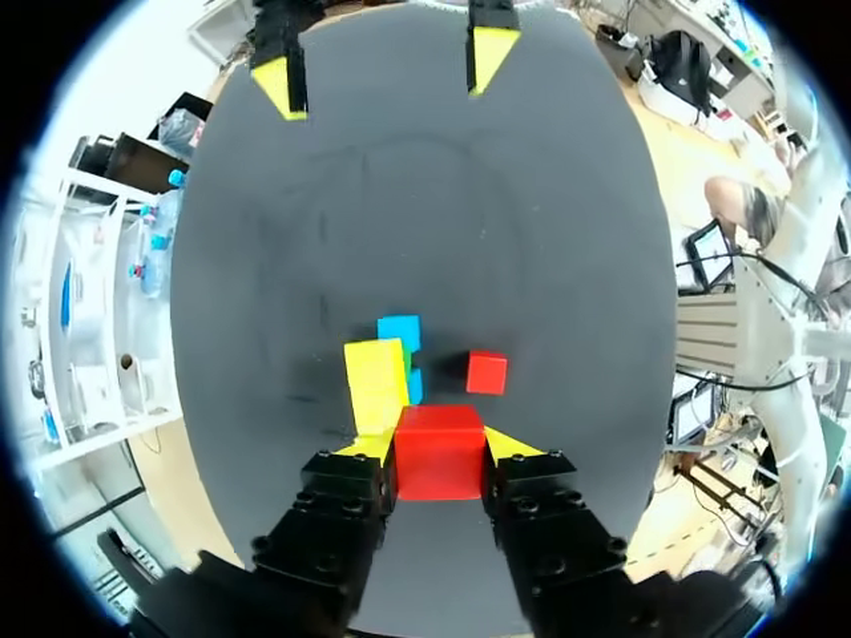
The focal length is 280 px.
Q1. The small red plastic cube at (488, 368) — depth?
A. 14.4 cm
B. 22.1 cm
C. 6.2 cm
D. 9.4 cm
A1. B

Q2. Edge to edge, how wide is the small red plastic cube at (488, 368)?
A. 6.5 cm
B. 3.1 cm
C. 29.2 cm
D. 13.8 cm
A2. B

